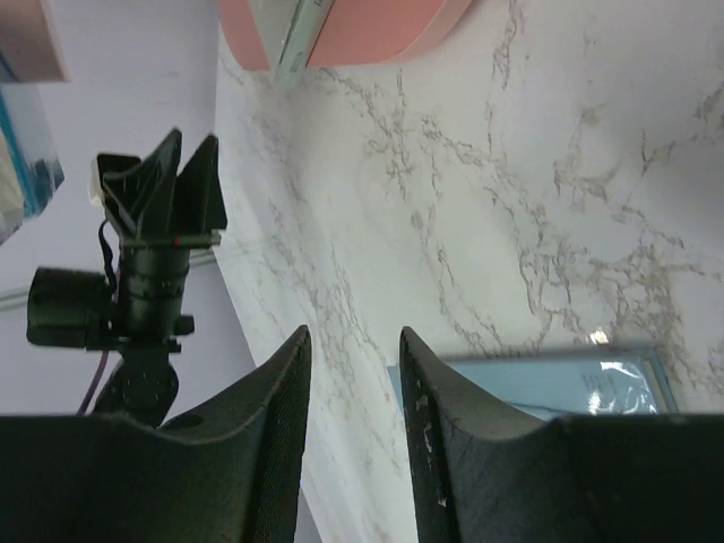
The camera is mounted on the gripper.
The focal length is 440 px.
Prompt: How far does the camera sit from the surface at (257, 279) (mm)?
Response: roughly 703 millimeters

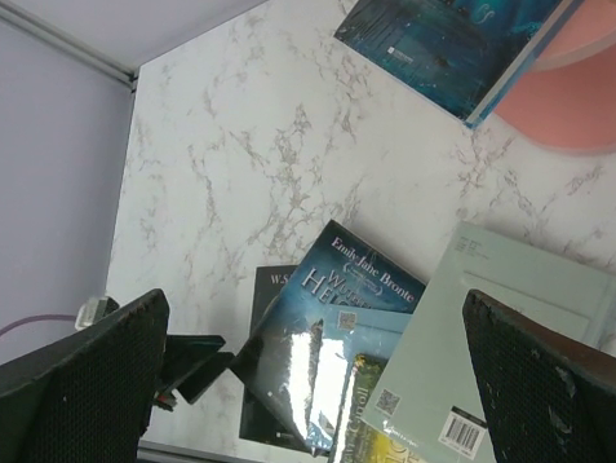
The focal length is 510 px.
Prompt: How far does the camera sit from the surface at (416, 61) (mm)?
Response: roughly 355 millimeters

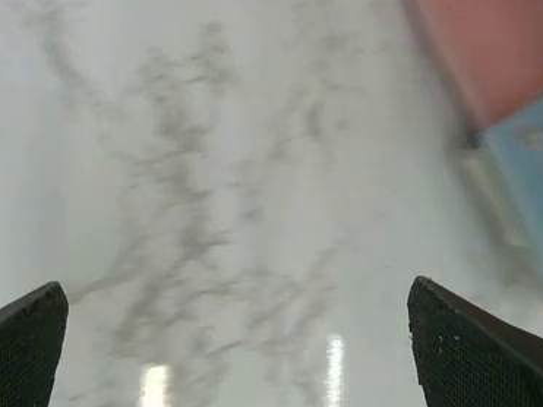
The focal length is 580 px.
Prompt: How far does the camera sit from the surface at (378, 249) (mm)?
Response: roughly 420 millimeters

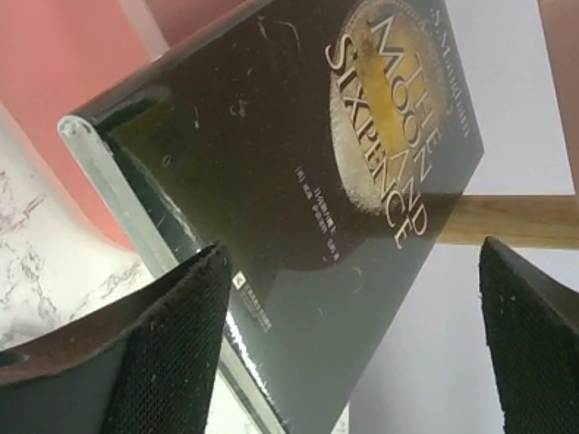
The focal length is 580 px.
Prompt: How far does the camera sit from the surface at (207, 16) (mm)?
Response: roughly 256 millimeters

